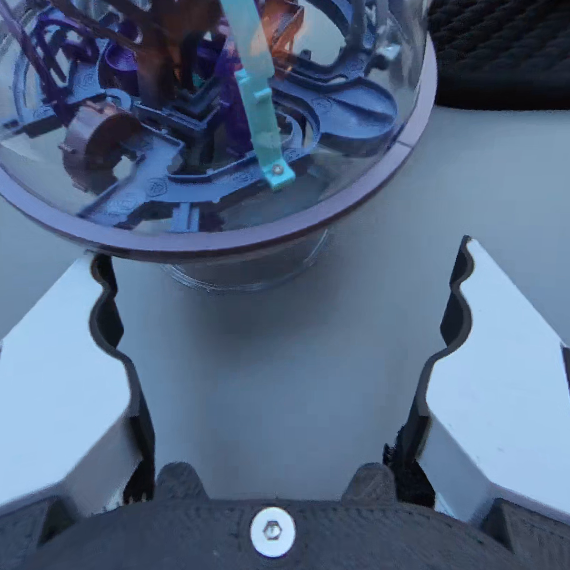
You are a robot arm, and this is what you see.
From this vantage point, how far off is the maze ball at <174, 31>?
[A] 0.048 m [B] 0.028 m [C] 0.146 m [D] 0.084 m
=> [D]
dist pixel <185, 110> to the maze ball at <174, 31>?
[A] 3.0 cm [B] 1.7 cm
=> [B]
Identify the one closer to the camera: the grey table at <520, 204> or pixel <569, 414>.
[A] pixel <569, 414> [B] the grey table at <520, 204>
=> [A]
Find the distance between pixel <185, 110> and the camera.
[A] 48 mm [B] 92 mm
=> [B]
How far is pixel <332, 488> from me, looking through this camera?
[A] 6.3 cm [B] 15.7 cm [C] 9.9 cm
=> [B]
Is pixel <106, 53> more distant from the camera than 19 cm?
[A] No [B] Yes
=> [A]
